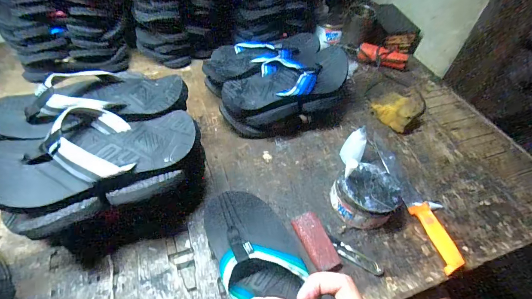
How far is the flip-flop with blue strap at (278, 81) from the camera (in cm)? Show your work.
Endpoints: (221, 95), (348, 68)
Actual size ≈ 26.2 cm
Size in pixels = √((348 - 221)² + (95 - 68)²) = 130 px
Focal length ≈ 290 px
Distance = focal length × actual size / size in pixels = 290 × 26.2 / 130 = 58.4 cm
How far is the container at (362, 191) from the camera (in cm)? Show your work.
Endpoints: (341, 220), (389, 173)
Actual size ≈ 11.1 cm
Size in pixels = √((389 - 341)² + (220 - 173)²) = 67 px
Distance = focal length × actual size / size in pixels = 290 × 11.1 / 67 = 48.0 cm
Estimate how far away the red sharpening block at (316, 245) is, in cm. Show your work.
Endpoints: (302, 214), (332, 271)
Actual size ≈ 10.0 cm
Size in pixels = √((332 - 302)² + (271 - 214)²) = 64 px
Distance = focal length × actual size / size in pixels = 290 × 10.0 / 64 = 45.3 cm
